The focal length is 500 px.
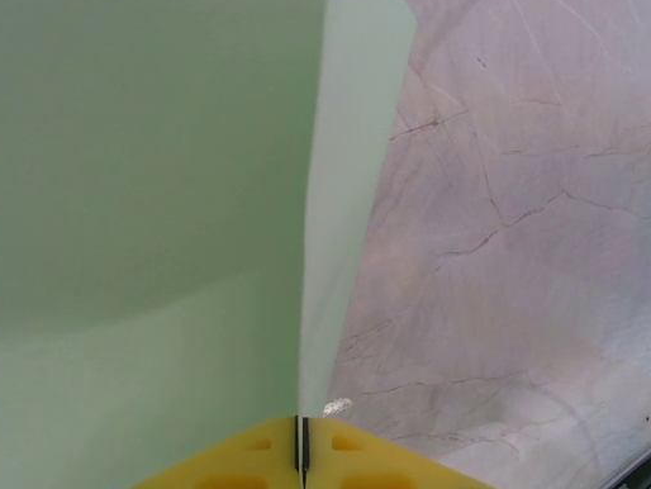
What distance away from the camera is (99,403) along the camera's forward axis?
0.11 meters

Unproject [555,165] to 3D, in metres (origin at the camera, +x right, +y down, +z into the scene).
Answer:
(0.085, -0.029, 0.189)

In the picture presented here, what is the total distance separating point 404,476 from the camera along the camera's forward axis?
0.225 ft

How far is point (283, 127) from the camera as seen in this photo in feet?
0.38

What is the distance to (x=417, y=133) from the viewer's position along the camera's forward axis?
14.2 cm

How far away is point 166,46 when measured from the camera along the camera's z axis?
95mm

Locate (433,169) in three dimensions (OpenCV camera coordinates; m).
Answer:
(0.032, -0.022, 0.151)

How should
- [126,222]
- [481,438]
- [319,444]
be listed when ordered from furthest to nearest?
[481,438]
[126,222]
[319,444]

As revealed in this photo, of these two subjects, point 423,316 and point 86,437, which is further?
point 423,316

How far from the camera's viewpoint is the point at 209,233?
4.47 inches

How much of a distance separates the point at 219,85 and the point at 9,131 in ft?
0.13

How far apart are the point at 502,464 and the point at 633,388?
0.464 ft

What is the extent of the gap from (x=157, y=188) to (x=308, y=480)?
0.07 m

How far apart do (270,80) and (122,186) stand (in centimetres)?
3.9

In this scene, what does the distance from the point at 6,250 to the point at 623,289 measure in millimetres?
282

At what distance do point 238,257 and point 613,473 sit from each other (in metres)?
0.39

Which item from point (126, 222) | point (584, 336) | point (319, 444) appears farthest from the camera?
point (584, 336)

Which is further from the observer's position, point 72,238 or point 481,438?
point 481,438

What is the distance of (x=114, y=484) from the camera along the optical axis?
12.0 centimetres

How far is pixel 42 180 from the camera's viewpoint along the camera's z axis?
0.292 feet

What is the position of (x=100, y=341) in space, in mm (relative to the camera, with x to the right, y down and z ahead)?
(-49, 21, 106)

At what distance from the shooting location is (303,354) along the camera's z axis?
0.14 metres

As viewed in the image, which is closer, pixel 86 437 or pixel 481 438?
pixel 86 437
